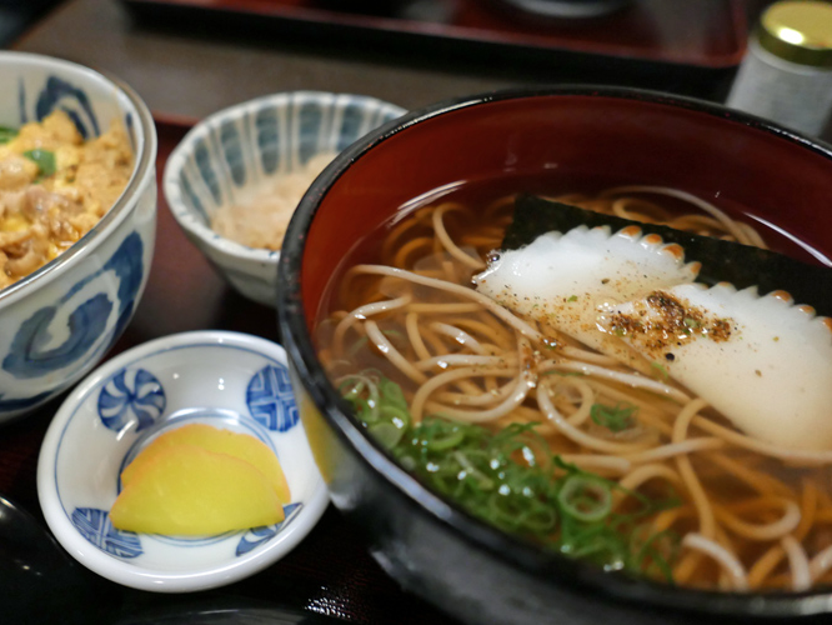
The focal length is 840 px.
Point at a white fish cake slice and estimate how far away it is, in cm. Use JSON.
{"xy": [582, 279], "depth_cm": 22.7}
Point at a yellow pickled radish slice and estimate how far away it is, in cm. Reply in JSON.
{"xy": [195, 495], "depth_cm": 22.7}
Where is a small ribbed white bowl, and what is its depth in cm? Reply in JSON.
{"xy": [257, 161], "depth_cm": 35.6}
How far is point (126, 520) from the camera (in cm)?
22.8
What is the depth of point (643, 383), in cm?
20.6
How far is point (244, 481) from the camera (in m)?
0.229
